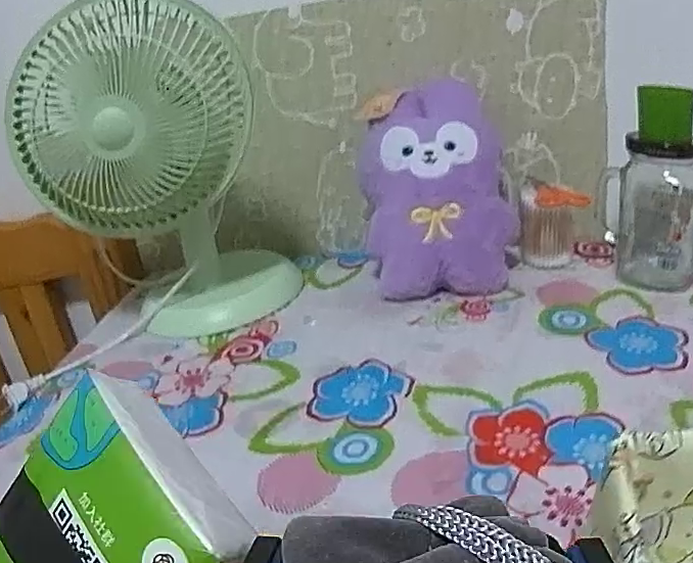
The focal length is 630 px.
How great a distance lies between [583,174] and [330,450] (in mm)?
434

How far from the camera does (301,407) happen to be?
44.4 centimetres

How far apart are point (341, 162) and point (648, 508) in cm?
54.0

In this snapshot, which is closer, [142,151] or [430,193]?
[142,151]

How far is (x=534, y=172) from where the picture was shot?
65.8cm

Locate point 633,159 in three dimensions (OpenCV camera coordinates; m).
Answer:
(0.250, -0.117, 0.517)

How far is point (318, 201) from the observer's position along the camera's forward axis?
715 millimetres

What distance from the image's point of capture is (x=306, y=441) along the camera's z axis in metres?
0.41

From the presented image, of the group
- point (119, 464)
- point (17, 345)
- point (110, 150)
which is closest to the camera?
point (119, 464)

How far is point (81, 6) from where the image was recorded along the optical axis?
17.35 inches

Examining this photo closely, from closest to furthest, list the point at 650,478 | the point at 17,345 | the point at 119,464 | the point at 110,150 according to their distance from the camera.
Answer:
1. the point at 119,464
2. the point at 650,478
3. the point at 110,150
4. the point at 17,345

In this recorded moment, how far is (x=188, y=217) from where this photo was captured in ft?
1.77

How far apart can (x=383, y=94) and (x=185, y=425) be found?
15.76 inches

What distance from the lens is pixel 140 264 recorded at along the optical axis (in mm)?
779

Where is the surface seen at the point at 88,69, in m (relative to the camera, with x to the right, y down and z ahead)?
(-0.207, -0.175, 0.456)

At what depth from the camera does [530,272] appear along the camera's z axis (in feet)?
1.98

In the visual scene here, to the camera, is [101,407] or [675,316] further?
[675,316]

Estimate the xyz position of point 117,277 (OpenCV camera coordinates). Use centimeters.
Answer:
(-28.2, -1.3, 74.3)

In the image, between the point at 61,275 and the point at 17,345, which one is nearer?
the point at 61,275

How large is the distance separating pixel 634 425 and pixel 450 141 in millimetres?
323

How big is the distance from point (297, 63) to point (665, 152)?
38.5 centimetres

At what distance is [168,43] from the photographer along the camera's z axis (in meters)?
0.45

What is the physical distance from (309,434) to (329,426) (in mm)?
15
